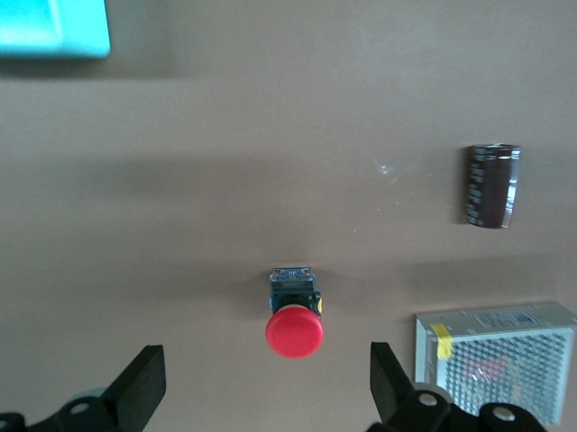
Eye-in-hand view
Q1. Is the gripper lined up with the red button at column 295, row 332 to within 4 cm? (Y/N)
A1. Y

Q2. In gripper-forward terms, how far away is the red button at column 295, row 332 from the tips? A rough figure will do.
A2. 6 cm

